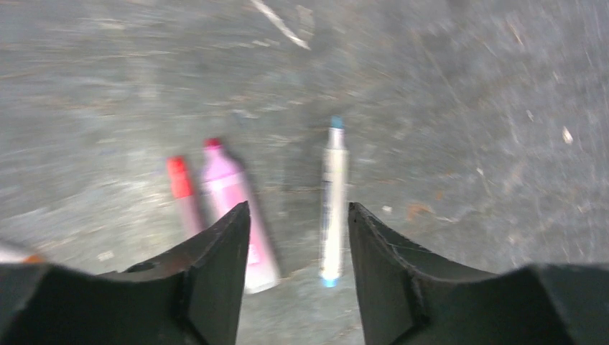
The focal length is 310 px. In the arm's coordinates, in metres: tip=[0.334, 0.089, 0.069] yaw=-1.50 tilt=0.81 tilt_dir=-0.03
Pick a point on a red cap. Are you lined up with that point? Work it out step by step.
Red cap: at (176, 164)
Spot straight below the gripper: (291, 191)
Error right in the picture ≈ -0.074 m
Error up in the picture ≈ 0.018 m
Picture right, in the arm's axes = (cos(yaw), sin(yaw)) = (cos(-1.50), sin(-1.50)) = (0.071, -0.997)
Picture up, in the arm's axes = (-sin(yaw), cos(yaw)) = (0.997, 0.071)
Move = error right × picture right + error up × picture up = -0.074 × (0.071, -0.997) + 0.018 × (0.997, 0.071) = (0.013, 0.075) m
Target = tip + move = (0.334, 0.089) + (0.013, 0.075) = (0.347, 0.164) m
Length of the move = √(0.013² + 0.075²) = 0.076 m
Lined up (within 0.02 m)? 0.076 ≥ 0.02, so no
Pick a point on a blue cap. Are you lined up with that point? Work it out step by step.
Blue cap: at (337, 121)
Spot straight below the gripper: (291, 191)
Error right in the picture ≈ 0.030 m
Error up in the picture ≈ 0.046 m
Picture right, in the arm's axes = (cos(yaw), sin(yaw)) = (cos(-1.50), sin(-1.50)) = (0.071, -0.997)
Picture up, in the arm's axes = (-sin(yaw), cos(yaw)) = (0.997, 0.071)
Move = error right × picture right + error up × picture up = 0.030 × (0.071, -0.997) + 0.046 × (0.997, 0.071) = (0.048, -0.027) m
Target = tip + move = (0.334, 0.089) + (0.048, -0.027) = (0.382, 0.062) m
Length of the move = √(0.048² + (-0.027)²) = 0.055 m
Lined up (within 0.02 m)? 0.055 ≥ 0.02, so no
